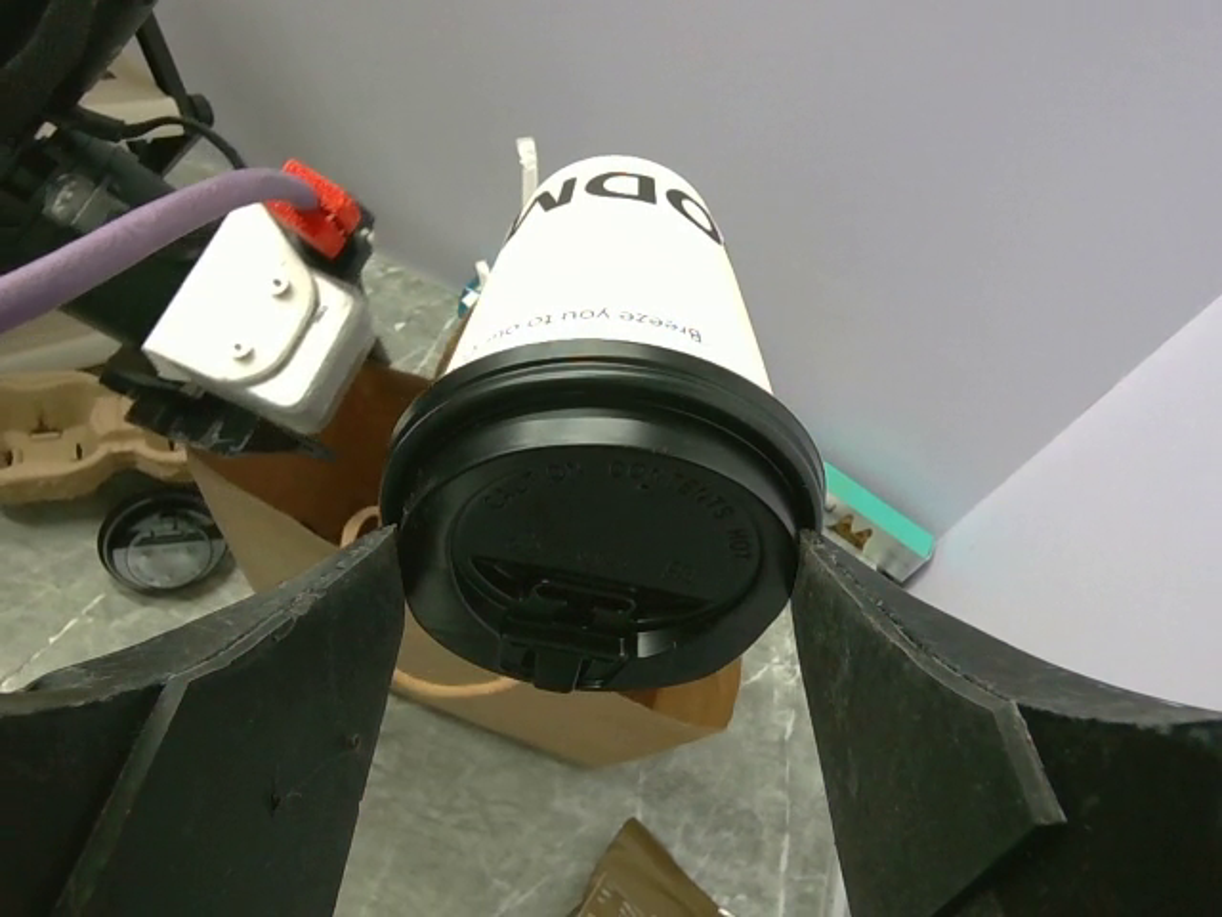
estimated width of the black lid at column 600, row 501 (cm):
8.3
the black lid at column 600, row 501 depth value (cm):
13.1
